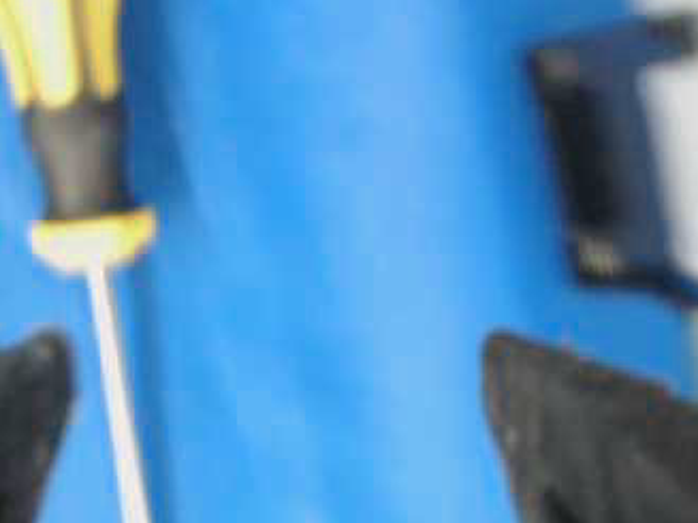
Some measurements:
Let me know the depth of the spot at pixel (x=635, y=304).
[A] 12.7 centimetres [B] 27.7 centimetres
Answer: B
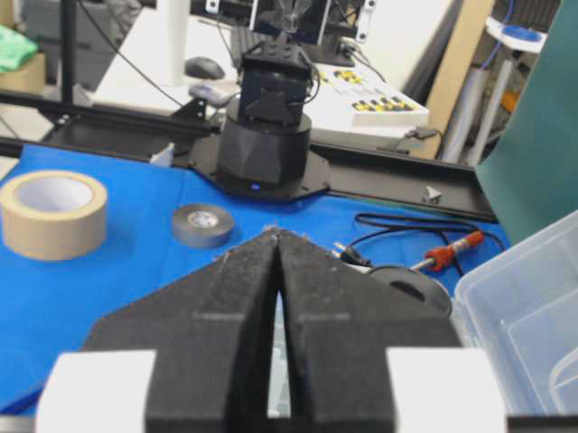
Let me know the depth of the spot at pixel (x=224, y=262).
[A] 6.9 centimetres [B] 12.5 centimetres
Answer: B
